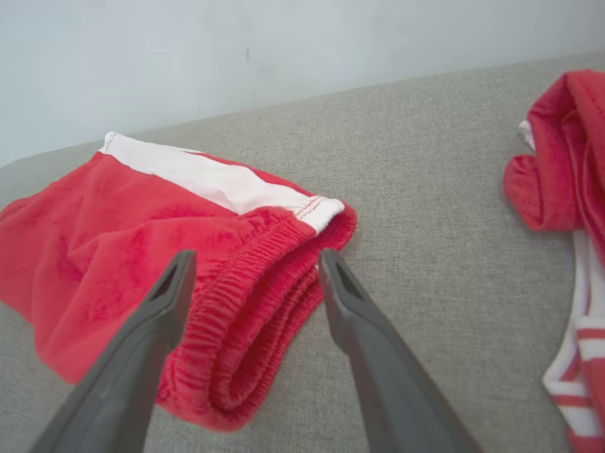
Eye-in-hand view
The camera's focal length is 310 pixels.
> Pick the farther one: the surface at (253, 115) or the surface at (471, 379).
The surface at (253, 115)
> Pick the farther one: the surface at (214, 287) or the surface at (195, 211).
The surface at (195, 211)
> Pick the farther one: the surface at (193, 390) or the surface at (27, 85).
The surface at (27, 85)
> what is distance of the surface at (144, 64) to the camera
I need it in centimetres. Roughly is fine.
44 cm
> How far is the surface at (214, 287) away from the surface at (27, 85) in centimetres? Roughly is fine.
67 cm
